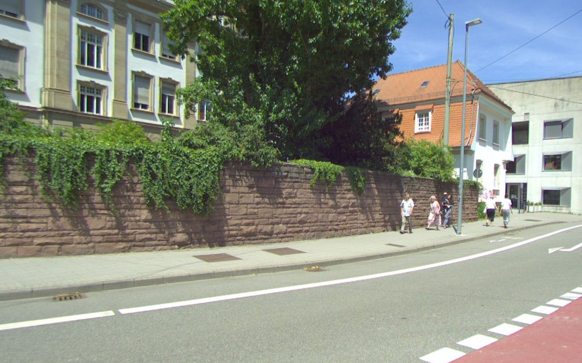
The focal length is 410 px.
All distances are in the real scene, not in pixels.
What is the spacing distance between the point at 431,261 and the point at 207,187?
6055 millimetres

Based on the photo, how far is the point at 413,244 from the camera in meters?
13.2

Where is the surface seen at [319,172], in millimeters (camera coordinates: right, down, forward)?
(975, -274, 13635)

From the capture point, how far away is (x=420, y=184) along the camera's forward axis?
18.9m

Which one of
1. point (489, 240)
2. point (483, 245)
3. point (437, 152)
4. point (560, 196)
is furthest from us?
point (560, 196)

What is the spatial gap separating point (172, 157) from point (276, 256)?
351 cm

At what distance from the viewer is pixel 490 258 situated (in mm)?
10686

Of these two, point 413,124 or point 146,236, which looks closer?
point 146,236

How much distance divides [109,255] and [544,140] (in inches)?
1804

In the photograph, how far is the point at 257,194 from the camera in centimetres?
1204

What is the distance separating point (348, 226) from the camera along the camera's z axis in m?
14.9

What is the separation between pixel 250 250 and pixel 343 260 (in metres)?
2.43

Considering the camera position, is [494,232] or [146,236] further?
[494,232]

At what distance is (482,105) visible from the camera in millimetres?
27530

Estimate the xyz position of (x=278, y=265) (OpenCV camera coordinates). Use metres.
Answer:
(-0.28, 1.81, 9.12)

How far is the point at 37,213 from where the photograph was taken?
9.11 metres

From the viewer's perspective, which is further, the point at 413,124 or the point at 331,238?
the point at 413,124

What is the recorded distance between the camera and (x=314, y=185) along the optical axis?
534 inches

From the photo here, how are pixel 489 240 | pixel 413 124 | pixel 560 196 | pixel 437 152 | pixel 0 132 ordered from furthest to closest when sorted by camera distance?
pixel 560 196, pixel 413 124, pixel 437 152, pixel 489 240, pixel 0 132

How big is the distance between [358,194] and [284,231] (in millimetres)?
3886

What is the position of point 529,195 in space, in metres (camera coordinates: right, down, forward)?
(25.90, 1.46, 43.38)

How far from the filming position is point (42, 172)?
908 cm

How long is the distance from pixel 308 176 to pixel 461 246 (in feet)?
18.4
